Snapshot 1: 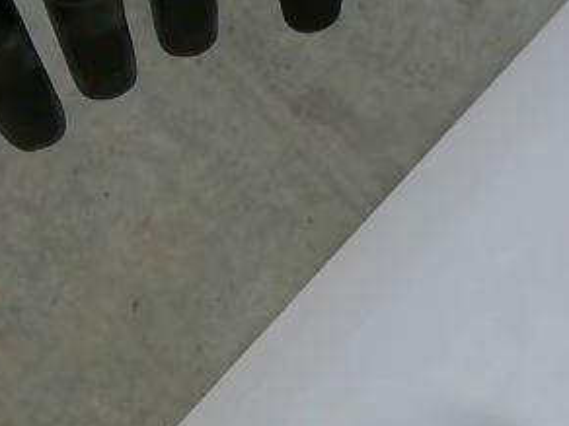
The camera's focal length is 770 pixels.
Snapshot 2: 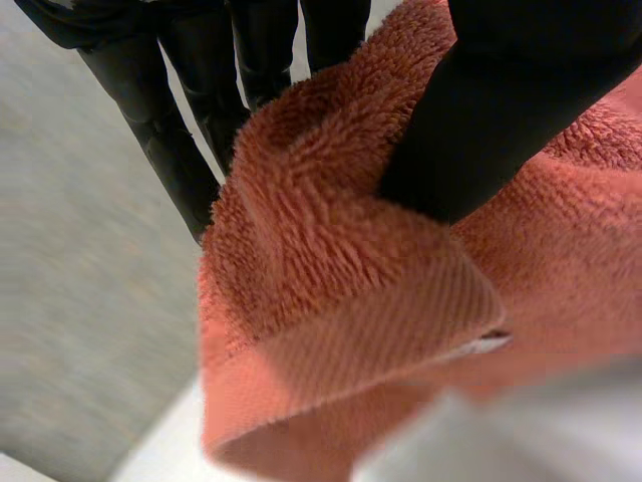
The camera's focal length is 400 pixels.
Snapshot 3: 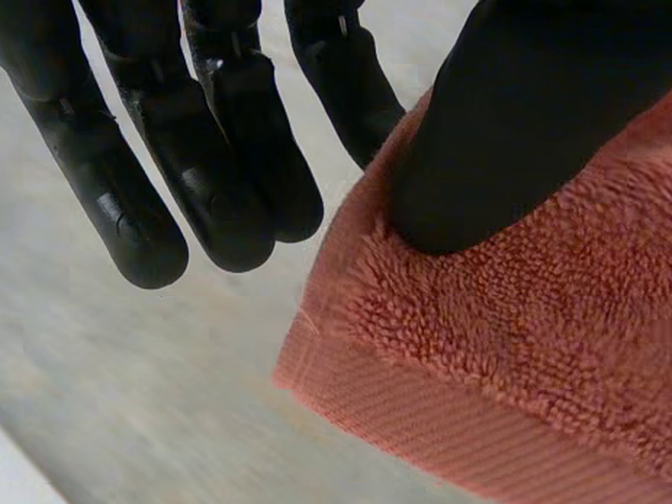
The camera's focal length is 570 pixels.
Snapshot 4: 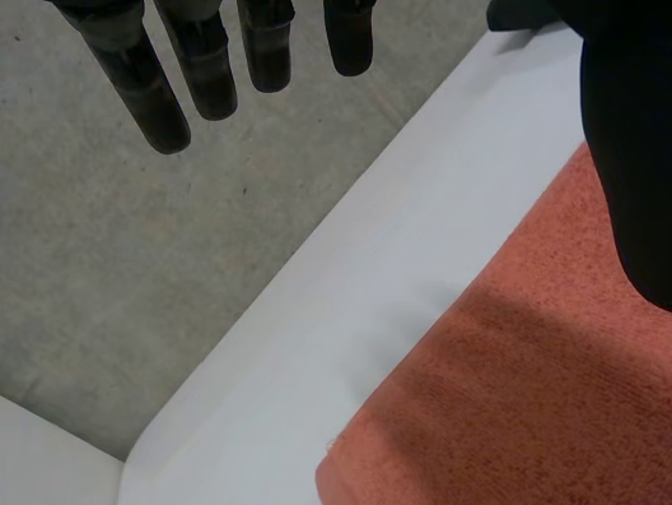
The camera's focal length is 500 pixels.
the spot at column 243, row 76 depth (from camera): 0.605 m
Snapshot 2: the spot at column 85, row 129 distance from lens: 0.507 m
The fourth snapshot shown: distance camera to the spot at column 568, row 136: 0.324 m
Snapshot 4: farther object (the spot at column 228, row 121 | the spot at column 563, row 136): The spot at column 228, row 121
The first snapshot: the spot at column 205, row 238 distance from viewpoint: 0.678 m
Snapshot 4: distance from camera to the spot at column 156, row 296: 0.622 m
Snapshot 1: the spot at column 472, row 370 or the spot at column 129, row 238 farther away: The spot at column 129, row 238
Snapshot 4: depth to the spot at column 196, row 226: 0.621 m
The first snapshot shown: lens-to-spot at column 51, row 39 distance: 0.639 m
